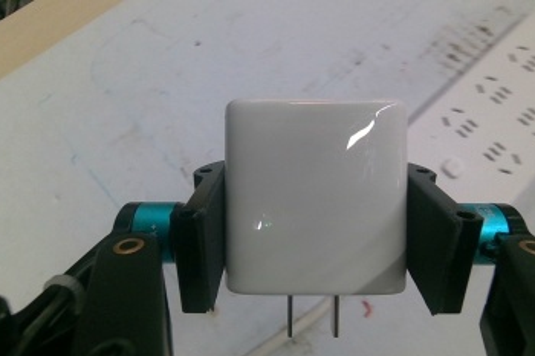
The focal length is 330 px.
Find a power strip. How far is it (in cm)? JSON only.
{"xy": [491, 133], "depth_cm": 24.4}
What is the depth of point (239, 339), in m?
0.229
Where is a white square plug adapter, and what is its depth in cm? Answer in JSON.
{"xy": [315, 153], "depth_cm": 8.9}
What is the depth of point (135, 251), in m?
0.070
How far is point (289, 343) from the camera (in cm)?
22.8
